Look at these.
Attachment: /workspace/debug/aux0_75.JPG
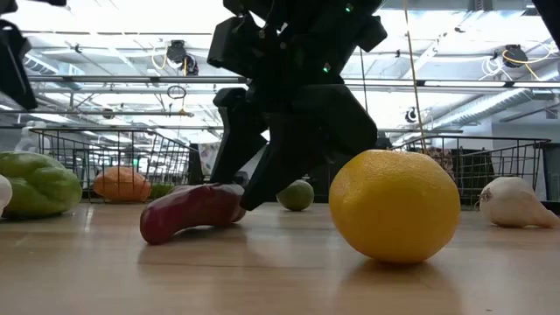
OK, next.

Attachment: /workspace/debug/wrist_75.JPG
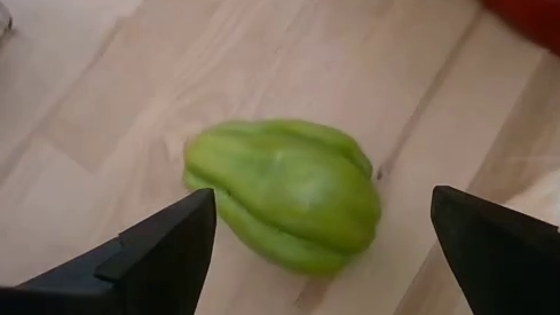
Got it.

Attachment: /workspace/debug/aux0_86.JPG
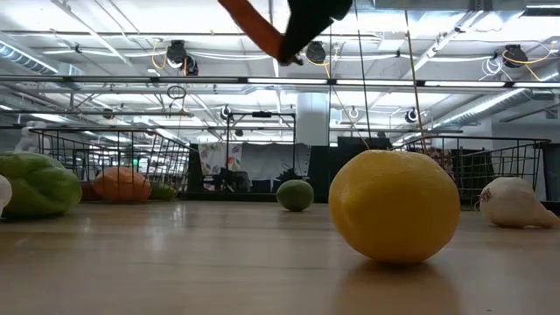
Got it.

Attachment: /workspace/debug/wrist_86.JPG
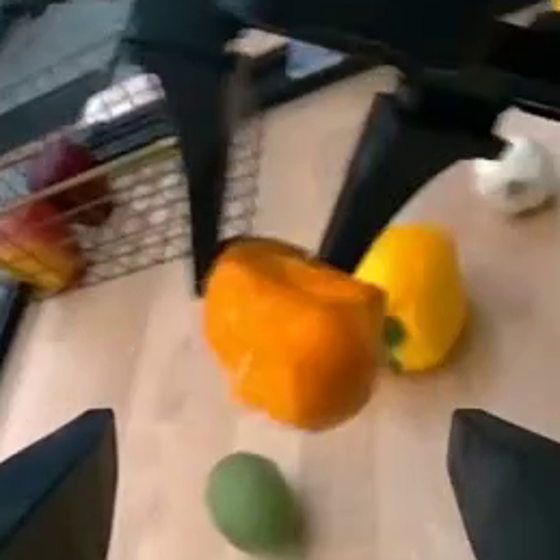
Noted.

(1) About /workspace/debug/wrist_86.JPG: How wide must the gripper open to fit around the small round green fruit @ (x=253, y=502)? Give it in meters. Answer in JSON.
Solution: {"answer_m": 0.044}
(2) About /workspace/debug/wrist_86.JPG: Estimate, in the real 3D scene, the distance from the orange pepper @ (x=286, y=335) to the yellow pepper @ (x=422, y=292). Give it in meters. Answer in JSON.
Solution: {"answer_m": 0.251}
